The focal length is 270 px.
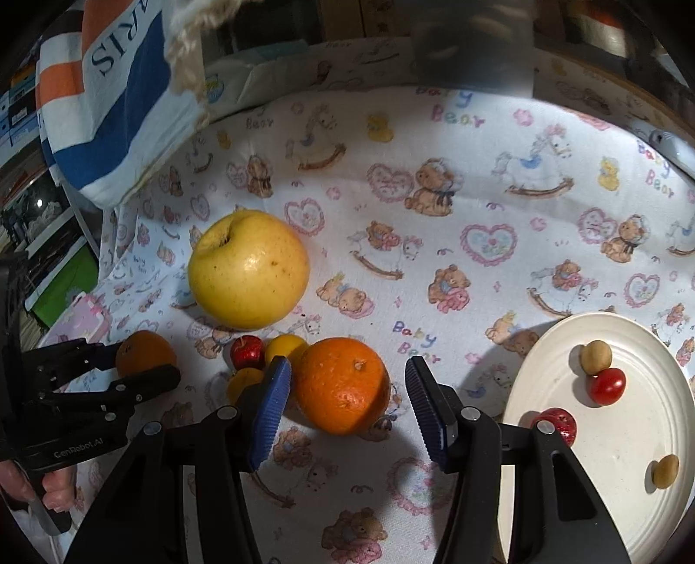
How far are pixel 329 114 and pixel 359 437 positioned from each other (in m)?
0.18

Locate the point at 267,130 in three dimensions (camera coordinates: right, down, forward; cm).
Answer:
(-5.6, -11.3, 15.5)

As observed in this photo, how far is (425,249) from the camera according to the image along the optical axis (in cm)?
17.2

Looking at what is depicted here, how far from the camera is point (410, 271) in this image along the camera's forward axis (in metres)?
0.19

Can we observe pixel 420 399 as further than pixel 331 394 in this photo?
No

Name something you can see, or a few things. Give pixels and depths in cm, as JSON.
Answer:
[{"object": "teddy-print cloth", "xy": [499, 182], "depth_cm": 11.7}]

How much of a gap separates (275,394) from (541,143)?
16.6cm

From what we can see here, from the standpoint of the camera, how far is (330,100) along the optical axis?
12.7 cm

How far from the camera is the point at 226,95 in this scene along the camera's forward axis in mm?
138

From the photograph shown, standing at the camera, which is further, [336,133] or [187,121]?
[336,133]

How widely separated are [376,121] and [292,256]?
9.8 centimetres

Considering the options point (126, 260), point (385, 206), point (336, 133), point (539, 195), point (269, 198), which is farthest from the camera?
point (126, 260)

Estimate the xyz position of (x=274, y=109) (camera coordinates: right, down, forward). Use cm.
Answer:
(-4.9, -12.4, 14.4)

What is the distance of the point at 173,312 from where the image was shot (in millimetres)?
219

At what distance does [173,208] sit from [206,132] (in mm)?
120

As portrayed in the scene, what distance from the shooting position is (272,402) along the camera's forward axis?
0.289 feet

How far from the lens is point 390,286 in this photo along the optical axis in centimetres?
19.3

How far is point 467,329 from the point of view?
0.17 m
